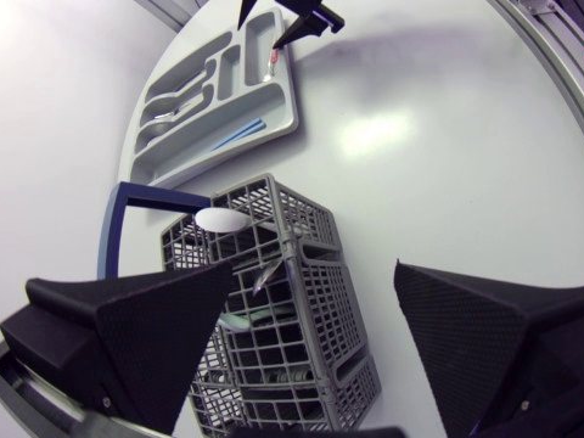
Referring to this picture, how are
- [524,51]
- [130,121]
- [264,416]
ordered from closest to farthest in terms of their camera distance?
1. [264,416]
2. [524,51]
3. [130,121]

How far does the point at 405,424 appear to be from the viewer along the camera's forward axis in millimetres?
215

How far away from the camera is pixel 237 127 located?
15.89 inches

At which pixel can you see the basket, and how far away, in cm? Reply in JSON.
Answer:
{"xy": [291, 303], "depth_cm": 17.9}

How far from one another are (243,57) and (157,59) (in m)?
0.750

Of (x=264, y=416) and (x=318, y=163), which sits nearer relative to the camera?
(x=264, y=416)

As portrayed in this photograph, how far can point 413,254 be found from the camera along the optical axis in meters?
0.250

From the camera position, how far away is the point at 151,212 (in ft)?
1.637

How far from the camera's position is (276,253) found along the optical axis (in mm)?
193

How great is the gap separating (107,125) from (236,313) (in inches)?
29.42

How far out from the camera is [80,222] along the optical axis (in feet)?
1.733

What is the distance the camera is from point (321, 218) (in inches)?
10.76

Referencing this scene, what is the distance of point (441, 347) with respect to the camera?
6.8cm

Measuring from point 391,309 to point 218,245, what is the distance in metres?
0.174

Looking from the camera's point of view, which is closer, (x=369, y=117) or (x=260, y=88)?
(x=369, y=117)

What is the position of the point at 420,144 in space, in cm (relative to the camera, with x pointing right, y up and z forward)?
(13.5, 7.8, 26.2)

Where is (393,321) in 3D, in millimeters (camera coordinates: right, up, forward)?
(98, -104, 247)

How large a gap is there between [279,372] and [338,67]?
1.182 ft
